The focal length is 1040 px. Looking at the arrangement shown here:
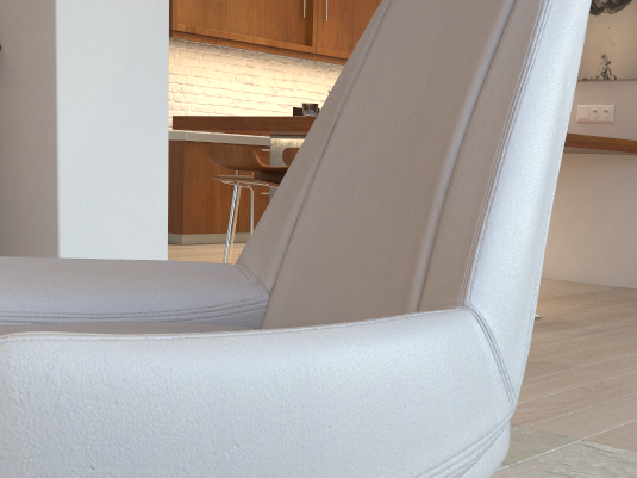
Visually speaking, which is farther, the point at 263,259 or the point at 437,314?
the point at 263,259

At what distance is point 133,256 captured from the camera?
3.71 meters

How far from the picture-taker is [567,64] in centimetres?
147

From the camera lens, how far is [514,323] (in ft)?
4.47

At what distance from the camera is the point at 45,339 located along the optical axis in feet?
2.93

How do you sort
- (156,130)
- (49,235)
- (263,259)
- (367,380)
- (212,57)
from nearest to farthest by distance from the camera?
(367,380) → (263,259) → (49,235) → (156,130) → (212,57)

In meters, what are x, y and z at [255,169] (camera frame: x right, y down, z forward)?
(-0.31, -0.34, 5.26)

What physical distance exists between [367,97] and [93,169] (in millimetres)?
2013

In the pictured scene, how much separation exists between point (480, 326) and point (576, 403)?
1.94 metres

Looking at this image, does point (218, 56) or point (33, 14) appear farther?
point (218, 56)

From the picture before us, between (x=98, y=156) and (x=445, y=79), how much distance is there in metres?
2.21

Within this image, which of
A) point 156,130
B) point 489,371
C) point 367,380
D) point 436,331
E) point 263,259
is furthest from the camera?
point 156,130

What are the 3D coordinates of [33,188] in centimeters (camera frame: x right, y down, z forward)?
(-94, -16, 357)

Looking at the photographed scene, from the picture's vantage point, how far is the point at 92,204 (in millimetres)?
3572

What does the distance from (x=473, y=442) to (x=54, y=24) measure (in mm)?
2595

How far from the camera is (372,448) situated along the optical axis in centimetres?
109

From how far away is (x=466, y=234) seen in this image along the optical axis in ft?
4.50

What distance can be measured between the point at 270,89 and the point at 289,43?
636 mm

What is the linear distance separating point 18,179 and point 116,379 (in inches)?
113

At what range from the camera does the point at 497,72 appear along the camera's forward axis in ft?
4.81

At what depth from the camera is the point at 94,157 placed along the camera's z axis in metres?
3.57

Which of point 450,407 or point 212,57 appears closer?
point 450,407

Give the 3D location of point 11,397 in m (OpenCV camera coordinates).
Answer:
(-0.25, 0.13, 0.87)
